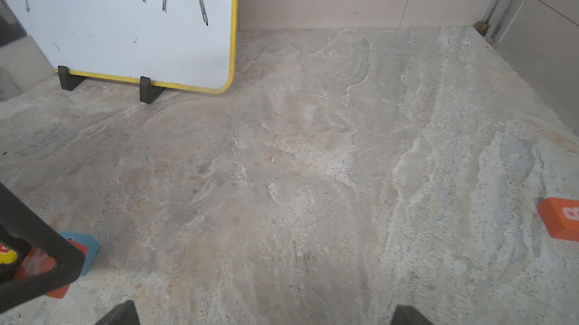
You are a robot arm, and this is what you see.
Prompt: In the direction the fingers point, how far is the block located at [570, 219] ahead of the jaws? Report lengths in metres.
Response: 0.121 m.

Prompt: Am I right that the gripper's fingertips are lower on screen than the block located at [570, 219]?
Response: Yes.

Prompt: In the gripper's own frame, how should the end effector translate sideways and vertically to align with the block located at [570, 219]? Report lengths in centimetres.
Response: 25.8 cm to the right and 4.8 cm down.

